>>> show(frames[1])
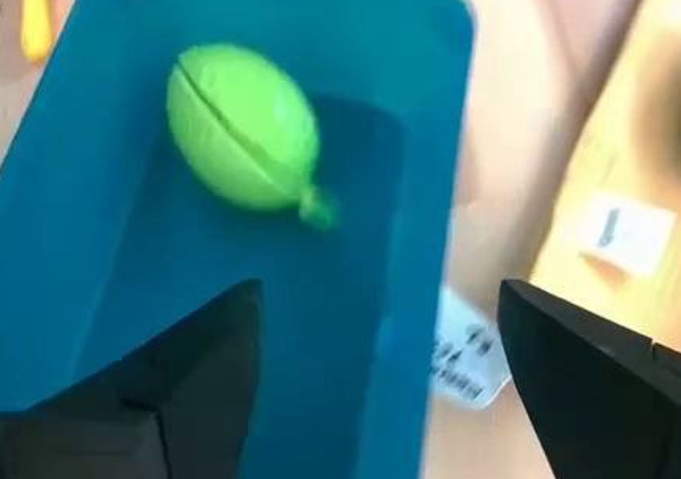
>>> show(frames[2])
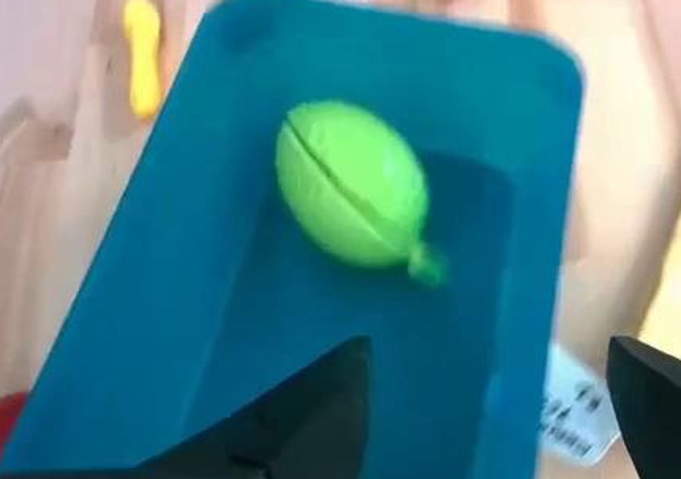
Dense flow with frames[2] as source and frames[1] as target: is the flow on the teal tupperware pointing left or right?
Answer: left
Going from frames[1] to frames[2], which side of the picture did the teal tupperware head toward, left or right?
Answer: right
